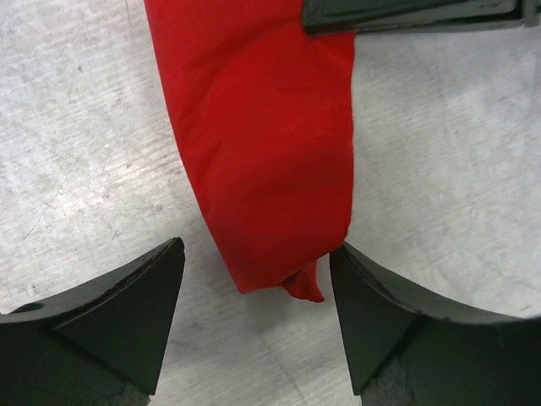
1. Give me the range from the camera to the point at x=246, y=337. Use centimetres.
17.4 centimetres
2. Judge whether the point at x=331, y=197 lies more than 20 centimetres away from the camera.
no
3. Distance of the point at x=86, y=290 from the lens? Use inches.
3.4 inches
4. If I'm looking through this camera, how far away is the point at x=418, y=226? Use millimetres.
183 millimetres
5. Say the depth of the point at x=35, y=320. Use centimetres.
5.9 centimetres
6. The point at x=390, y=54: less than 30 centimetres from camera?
yes
